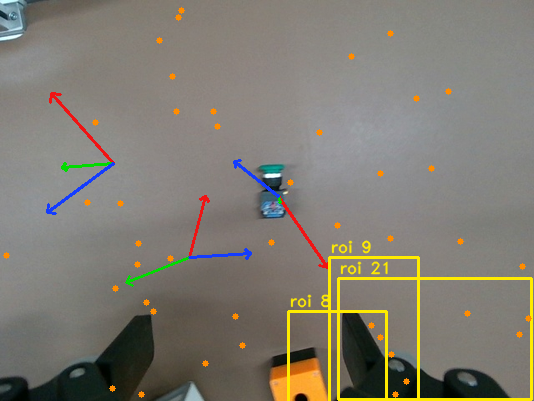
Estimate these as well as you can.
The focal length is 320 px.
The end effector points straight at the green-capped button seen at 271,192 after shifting 1.8 centimetres right and 3.7 centimetres up.
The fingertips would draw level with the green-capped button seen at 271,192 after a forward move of 31.4 centimetres.
